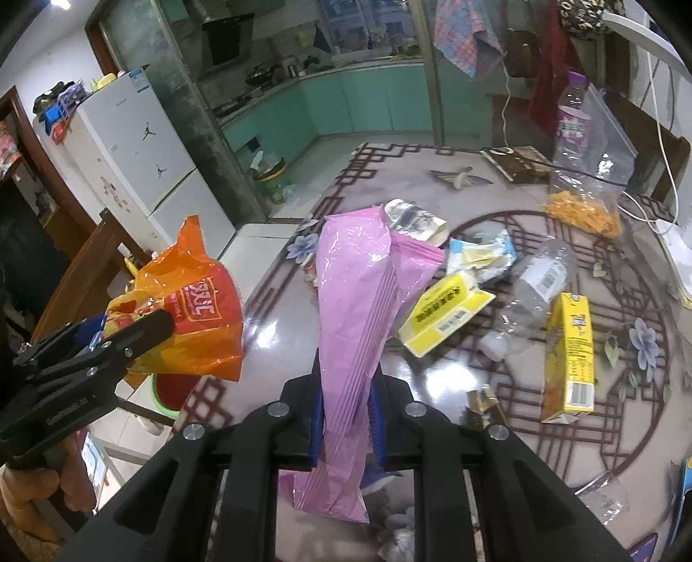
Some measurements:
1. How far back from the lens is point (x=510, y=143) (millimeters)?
845 millimeters
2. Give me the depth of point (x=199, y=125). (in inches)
53 inches
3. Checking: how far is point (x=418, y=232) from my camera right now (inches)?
15 inches
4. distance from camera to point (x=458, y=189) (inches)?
18 inches
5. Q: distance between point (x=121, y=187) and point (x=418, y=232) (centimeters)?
160 centimeters
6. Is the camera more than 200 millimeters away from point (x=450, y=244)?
yep
